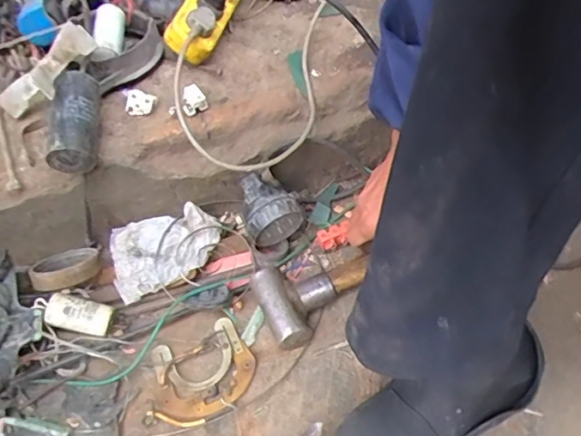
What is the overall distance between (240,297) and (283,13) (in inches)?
15.53

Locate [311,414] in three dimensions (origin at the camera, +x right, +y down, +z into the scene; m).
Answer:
(0.022, 0.200, 0.528)

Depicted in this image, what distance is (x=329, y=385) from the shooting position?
21.52 inches

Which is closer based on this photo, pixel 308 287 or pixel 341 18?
pixel 308 287

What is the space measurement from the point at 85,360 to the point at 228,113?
0.327m

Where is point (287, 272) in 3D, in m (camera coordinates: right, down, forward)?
(-0.004, 0.067, 0.640)

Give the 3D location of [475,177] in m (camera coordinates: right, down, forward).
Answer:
(0.082, -0.018, 0.232)

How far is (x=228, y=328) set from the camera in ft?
1.939

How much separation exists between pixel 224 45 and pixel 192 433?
0.469 metres

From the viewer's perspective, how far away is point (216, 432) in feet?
1.719

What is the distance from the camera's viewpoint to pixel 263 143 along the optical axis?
0.638m

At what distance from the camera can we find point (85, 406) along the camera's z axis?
22.02 inches

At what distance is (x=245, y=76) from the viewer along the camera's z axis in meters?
0.659

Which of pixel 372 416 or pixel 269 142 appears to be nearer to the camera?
pixel 372 416

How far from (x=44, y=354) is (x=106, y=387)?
0.264 ft

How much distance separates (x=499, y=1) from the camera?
19.6 cm

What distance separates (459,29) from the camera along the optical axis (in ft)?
0.668

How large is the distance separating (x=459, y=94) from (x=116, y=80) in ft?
1.714

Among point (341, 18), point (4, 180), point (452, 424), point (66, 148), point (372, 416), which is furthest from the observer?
point (341, 18)

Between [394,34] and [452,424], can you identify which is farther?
[394,34]

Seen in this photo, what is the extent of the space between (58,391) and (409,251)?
478mm

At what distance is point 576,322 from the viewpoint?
0.570m

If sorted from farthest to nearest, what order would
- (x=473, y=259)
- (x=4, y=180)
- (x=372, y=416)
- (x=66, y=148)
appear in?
(x=4, y=180), (x=66, y=148), (x=372, y=416), (x=473, y=259)
